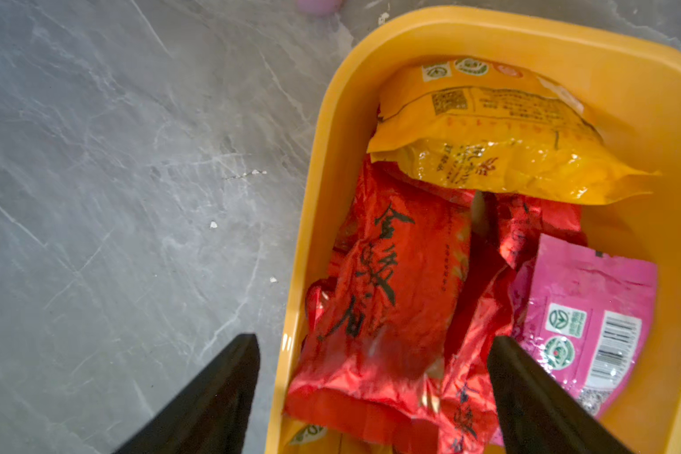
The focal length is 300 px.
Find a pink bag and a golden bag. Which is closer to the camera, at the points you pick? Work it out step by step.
Pink bag: at (584, 317), depth ~ 13.1 cm
Golden bag: at (491, 133), depth ~ 10.9 cm
Comparison: 10.9 < 13.1
Answer: golden bag
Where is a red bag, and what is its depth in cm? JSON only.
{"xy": [382, 295], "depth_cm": 10.3}
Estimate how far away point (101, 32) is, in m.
0.186
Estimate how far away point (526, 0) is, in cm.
17.1
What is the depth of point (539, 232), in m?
0.140
